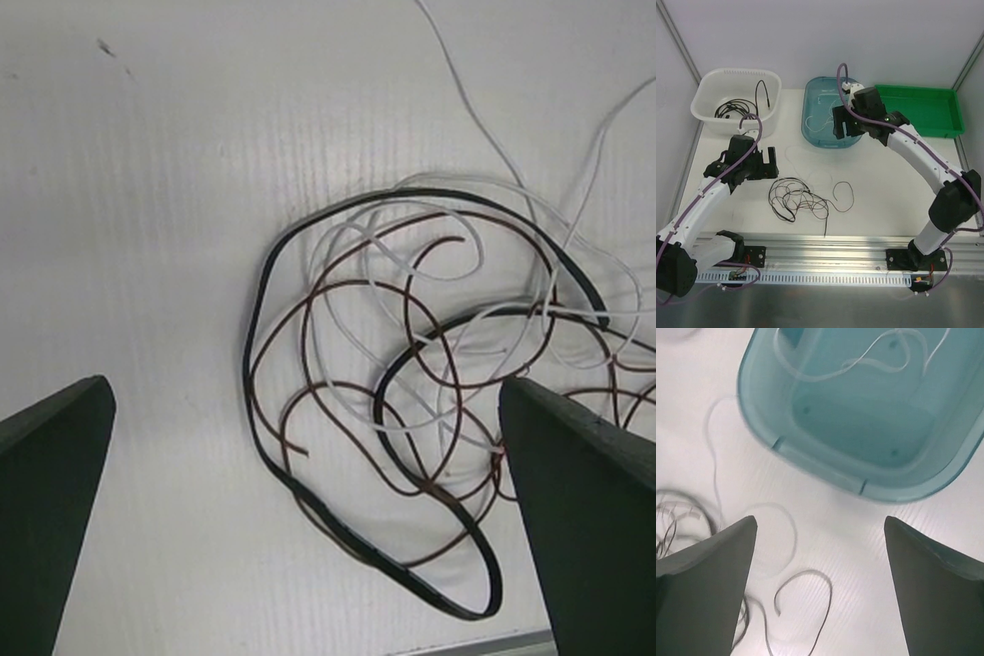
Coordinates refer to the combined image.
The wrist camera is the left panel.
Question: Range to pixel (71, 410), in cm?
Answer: Depth: 12.4 cm.

